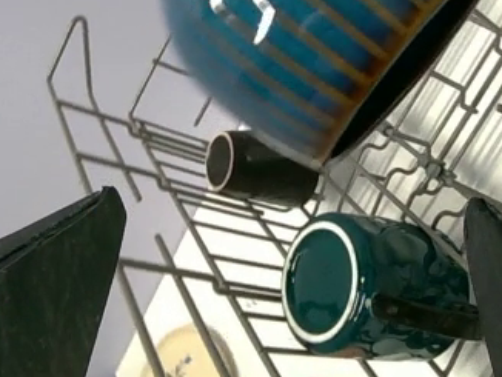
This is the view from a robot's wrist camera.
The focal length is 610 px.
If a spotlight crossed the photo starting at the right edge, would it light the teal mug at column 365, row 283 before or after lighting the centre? before
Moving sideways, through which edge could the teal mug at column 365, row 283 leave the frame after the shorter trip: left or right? right
